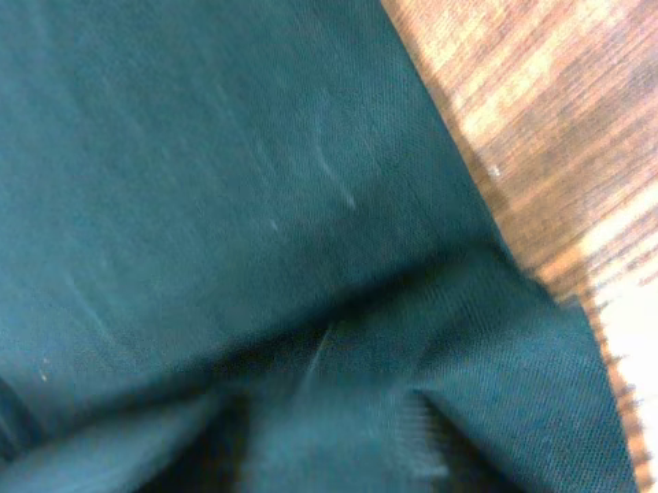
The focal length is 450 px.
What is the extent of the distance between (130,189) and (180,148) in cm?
3.3

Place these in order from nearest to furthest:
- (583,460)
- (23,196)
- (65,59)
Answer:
(583,460)
(65,59)
(23,196)

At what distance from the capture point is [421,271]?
0.126m

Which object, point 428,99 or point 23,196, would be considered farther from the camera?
point 23,196

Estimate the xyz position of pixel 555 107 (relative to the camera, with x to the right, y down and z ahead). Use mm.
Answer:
(52, -32, 100)

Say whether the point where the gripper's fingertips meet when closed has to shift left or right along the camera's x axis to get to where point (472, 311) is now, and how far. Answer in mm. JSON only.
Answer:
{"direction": "right", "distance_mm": 38}

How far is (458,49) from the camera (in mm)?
106

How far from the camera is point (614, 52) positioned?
0.301 feet

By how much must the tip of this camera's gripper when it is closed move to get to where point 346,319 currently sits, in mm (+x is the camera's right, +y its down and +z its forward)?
(5, -11, 46)

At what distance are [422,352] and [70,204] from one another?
0.158 metres

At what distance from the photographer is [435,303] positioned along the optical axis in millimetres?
123

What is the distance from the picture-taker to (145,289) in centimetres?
18.4

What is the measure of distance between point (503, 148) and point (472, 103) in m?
0.014

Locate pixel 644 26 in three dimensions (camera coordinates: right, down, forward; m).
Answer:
(0.064, -0.044, 0.088)

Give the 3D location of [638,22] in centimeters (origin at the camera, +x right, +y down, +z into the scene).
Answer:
(6.3, -4.5, 8.8)

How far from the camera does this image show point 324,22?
0.112m

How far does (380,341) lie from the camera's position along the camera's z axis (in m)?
0.133

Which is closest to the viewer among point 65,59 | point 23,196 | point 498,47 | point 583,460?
point 498,47

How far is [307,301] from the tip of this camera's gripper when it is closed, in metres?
0.055

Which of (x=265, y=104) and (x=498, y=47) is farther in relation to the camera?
(x=265, y=104)

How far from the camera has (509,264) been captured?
0.116 meters

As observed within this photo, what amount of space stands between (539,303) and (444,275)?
0.98 inches

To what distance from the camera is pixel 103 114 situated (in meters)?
0.158

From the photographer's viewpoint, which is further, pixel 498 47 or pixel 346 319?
pixel 346 319

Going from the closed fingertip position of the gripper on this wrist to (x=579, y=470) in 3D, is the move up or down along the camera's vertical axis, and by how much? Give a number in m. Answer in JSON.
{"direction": "down", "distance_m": 0.029}
